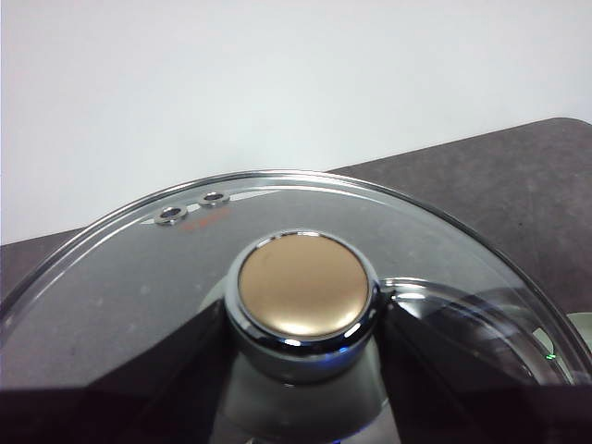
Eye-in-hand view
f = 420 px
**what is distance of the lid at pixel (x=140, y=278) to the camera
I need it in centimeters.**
17.8 centimeters

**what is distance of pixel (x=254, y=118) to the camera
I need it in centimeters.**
76.4 centimeters

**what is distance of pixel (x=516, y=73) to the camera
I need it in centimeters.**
88.4 centimeters

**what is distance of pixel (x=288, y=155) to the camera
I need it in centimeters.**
82.5 centimeters

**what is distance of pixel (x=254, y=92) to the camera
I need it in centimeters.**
73.9 centimeters

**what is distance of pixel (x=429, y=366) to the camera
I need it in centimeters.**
8.6 centimeters

